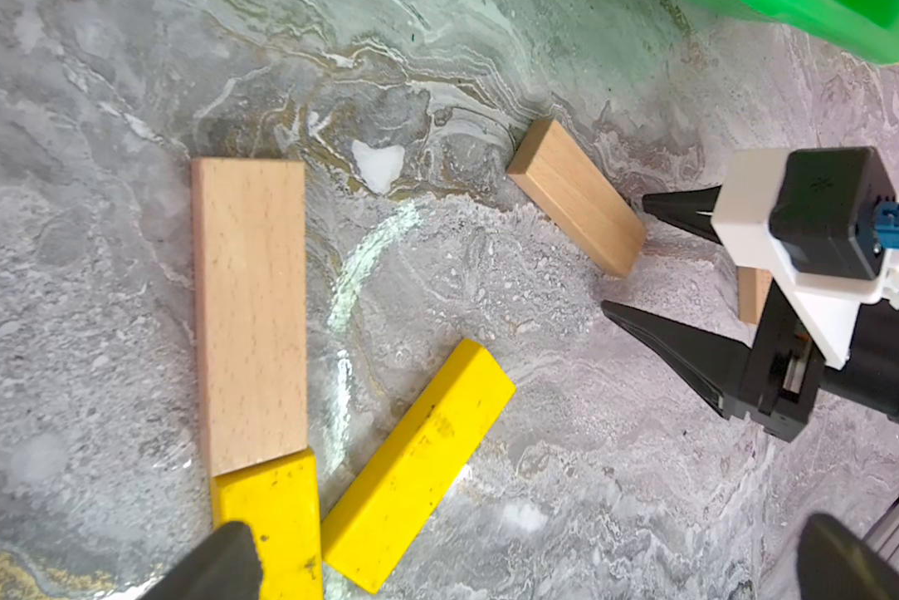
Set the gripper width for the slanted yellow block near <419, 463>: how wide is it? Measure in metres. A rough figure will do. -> About 0.03 m
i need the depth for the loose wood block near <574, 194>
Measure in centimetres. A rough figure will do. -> About 26 cm
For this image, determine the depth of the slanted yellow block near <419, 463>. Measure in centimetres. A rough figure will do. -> About 22 cm
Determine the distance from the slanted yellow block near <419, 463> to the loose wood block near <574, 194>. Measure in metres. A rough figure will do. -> About 0.13 m
